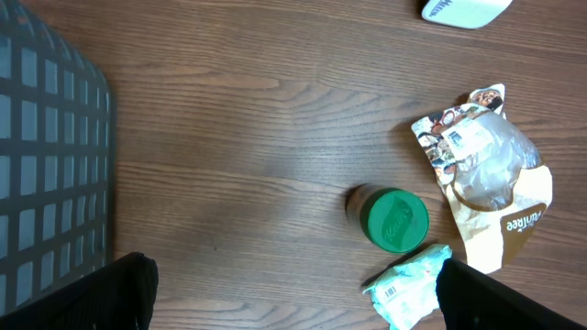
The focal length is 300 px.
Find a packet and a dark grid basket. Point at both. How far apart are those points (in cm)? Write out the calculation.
Packet: at (493, 178), depth ≈ 35.8 cm
Dark grid basket: at (58, 110), depth ≈ 22.2 cm
Gap in the image plane ≈ 42.3 cm
Depth gap = 35.8 - 22.2 = 13.6 cm
Total distance = √(gap in the image plane² + depth gap²) = √(42.3² + 13.6²) = 44.4 cm
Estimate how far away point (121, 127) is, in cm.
35.7
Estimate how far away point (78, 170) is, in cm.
25.6
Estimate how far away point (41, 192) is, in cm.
20.7
